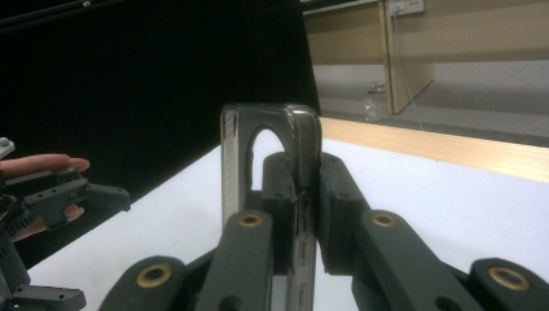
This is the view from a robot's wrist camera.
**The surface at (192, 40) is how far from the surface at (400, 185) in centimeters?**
120.1 cm

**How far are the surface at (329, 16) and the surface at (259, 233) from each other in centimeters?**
Approximately 186.2 cm.

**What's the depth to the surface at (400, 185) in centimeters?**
Depth: 35.2 cm.

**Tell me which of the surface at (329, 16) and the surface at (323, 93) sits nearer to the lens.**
The surface at (329, 16) sits closer.

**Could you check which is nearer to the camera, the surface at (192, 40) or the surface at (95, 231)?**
Pretty sure it's the surface at (95, 231).

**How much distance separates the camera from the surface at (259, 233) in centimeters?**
Roughly 6.4 cm.

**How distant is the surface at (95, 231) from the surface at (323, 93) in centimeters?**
Roughly 211.7 cm.

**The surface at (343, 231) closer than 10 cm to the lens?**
Yes

